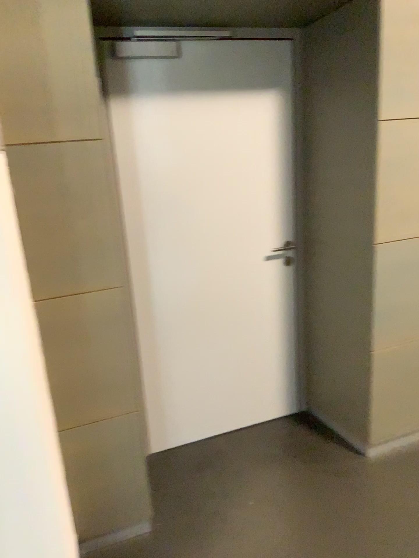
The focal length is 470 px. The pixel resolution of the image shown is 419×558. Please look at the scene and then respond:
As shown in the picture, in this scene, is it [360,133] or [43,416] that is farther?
[360,133]

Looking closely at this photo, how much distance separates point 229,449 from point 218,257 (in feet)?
3.32

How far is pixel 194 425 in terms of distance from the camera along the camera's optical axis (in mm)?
2484

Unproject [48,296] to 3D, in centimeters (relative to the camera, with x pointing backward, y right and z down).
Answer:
(-158, -55, 8)

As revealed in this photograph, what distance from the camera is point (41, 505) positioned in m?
1.29

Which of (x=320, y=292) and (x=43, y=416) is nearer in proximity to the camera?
(x=43, y=416)

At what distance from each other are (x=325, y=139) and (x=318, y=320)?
3.07 ft

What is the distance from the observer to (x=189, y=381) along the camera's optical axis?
242 centimetres

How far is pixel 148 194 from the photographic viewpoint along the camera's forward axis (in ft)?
6.91

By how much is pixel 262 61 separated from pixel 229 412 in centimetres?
179

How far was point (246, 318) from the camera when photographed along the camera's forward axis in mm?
2434

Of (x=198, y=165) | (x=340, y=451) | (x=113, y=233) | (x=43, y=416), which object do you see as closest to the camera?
(x=43, y=416)

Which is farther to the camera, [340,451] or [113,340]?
[340,451]

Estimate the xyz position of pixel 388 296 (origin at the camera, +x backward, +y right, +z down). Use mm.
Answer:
(-2084, 806, 106)

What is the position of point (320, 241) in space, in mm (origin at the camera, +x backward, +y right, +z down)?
(-2371, 572, -158)

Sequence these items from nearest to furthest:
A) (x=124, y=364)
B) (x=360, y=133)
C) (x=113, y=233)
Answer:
(x=113, y=233)
(x=124, y=364)
(x=360, y=133)

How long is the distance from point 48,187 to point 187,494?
1506 mm

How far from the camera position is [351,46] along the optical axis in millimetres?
1951

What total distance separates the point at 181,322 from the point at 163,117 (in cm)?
97

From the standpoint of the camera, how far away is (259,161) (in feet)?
7.38

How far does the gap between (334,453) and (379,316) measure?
2.52 feet

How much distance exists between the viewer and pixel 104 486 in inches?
71.7

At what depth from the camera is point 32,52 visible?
1392mm
